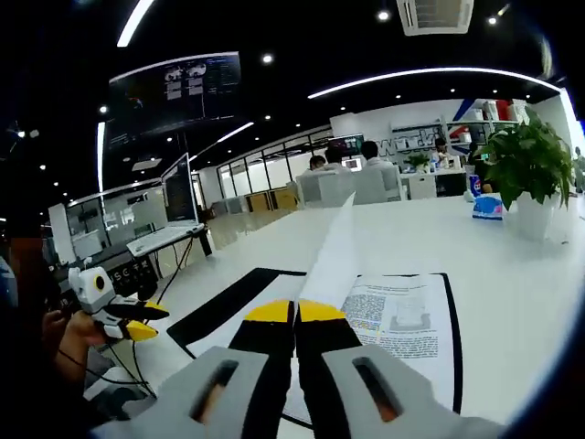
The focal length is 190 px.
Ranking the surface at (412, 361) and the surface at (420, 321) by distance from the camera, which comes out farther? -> surface at (420, 321)
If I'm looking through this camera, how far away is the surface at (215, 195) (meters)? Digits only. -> 5.13
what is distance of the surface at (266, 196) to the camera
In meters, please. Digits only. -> 5.18
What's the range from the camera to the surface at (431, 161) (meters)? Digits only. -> 2.43
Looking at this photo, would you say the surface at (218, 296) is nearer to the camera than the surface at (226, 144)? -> Yes.
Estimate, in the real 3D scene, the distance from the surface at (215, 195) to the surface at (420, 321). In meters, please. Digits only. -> 5.54
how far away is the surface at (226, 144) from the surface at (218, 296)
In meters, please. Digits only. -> 5.36
